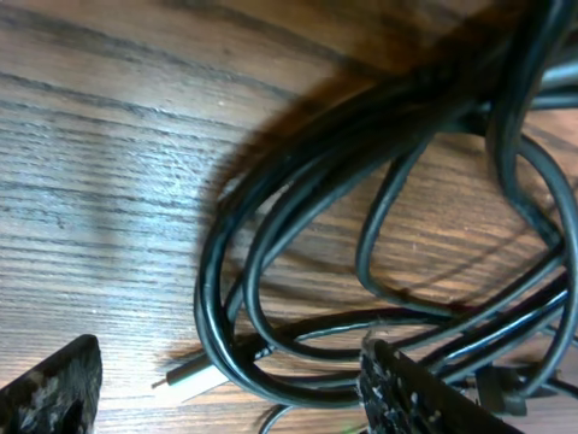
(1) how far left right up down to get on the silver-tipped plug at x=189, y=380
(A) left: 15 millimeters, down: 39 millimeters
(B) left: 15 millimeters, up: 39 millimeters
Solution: A
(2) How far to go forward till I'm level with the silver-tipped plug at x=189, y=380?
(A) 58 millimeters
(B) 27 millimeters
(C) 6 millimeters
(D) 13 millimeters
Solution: B
